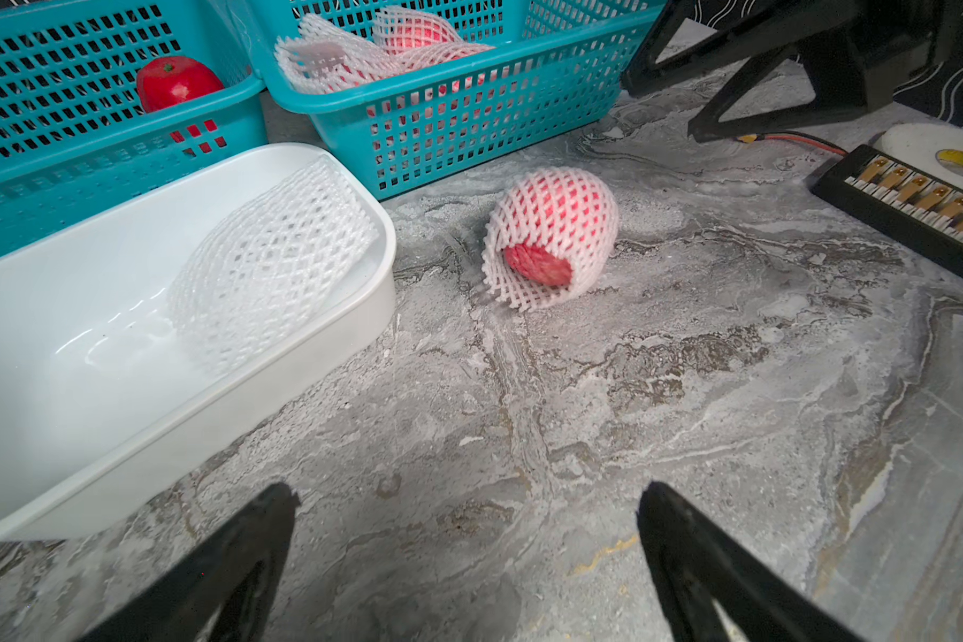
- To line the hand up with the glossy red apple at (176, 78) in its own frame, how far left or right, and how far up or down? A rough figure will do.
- Left by 26 cm / up by 11 cm
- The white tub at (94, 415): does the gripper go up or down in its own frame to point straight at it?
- Down
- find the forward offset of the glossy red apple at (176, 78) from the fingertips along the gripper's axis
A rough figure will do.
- Approx. 31 cm
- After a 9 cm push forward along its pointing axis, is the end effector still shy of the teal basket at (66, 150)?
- Yes
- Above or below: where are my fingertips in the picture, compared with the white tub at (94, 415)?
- Below
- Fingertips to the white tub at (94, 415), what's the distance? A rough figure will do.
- Approx. 27 cm
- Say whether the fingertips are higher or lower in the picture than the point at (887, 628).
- Higher
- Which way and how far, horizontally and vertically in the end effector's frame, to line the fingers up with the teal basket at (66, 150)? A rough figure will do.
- Left by 22 cm / up by 7 cm
